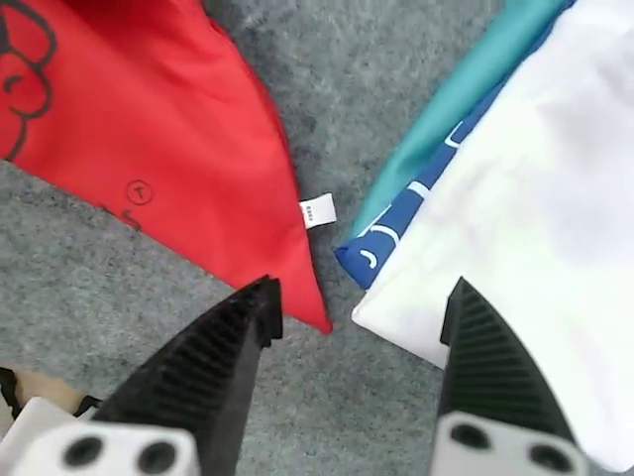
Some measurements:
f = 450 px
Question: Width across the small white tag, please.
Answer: ~1.6 cm.

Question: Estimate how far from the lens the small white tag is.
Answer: ~22.2 cm.

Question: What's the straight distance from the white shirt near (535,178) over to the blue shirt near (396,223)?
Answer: ~5.9 cm.

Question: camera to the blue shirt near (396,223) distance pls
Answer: ~20.3 cm.

